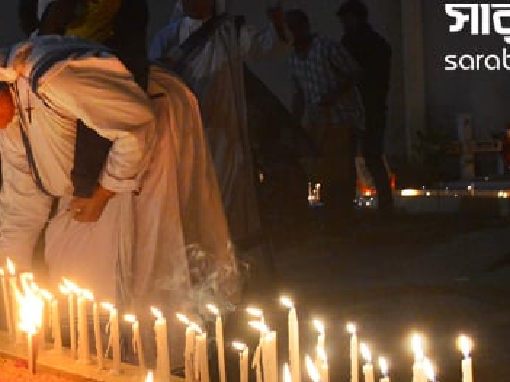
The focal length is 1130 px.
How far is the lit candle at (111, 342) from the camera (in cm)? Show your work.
Edge pixels: (108, 302), (117, 373)
Physical span ~ 28.5 cm
Span in the image = sqrt((117 - 108)**2 + (373 - 302)**2) = 72 px
Depth = focal length * physical span / span in the image = 1130 * 28.5 / 72 = 447.3 cm
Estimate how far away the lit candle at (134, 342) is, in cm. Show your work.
Edge pixels: (130, 313), (145, 371)
Physical span ~ 23.6 cm
Span in the image = sqrt((145 - 130)**2 + (371 - 313)**2) = 60 px
Depth = focal length * physical span / span in the image = 1130 * 23.6 / 60 = 444.5 cm
